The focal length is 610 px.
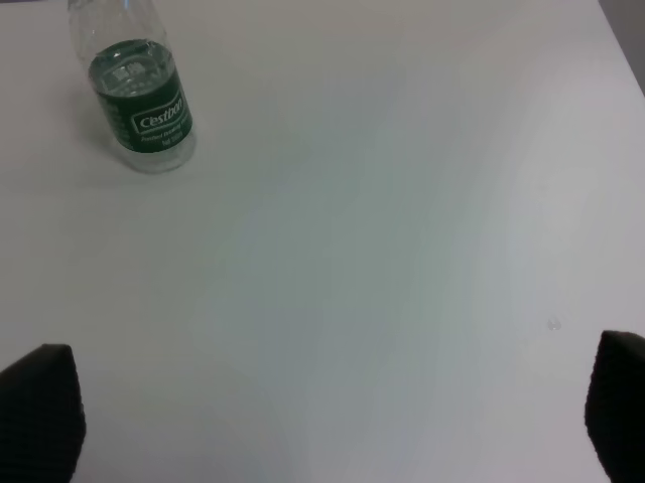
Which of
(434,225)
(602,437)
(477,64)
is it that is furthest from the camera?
(477,64)

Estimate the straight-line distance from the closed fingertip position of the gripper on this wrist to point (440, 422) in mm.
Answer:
252

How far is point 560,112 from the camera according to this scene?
20.01 inches

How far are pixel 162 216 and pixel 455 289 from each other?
0.22 m

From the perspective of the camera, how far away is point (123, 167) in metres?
0.48

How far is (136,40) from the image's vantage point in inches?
15.33

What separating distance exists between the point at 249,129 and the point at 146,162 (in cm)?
9.0

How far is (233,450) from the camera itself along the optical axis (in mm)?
344

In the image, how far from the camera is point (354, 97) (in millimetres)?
524

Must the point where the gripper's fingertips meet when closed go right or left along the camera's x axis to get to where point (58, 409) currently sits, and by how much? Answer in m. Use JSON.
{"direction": "left", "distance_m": 0.051}

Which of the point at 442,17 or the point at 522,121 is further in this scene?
the point at 442,17

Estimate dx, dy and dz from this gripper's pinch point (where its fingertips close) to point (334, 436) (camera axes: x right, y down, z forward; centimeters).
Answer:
(0.3, 7.9, 22.8)

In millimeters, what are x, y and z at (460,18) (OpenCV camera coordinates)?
(135, -218, 589)

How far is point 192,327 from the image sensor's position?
39.2cm

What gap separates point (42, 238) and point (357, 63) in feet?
0.99

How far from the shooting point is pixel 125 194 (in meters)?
0.46

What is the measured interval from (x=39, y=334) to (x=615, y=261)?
0.38 meters

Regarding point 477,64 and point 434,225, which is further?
point 477,64

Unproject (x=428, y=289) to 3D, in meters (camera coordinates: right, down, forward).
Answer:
(0.073, 0.029, 0.406)

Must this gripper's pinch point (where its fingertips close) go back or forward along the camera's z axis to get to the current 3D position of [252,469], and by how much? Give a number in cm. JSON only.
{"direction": "forward", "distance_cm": 21.8}

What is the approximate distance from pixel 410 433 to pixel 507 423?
56 mm

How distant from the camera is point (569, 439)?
0.35 metres

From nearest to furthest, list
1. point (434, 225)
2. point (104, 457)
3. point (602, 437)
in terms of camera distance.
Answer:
point (602, 437) < point (104, 457) < point (434, 225)

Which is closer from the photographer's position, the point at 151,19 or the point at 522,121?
the point at 151,19

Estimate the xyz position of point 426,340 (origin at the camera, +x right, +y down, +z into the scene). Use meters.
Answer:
(0.067, 0.060, 0.384)

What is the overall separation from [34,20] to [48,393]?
0.59 m

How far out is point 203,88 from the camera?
1.746ft
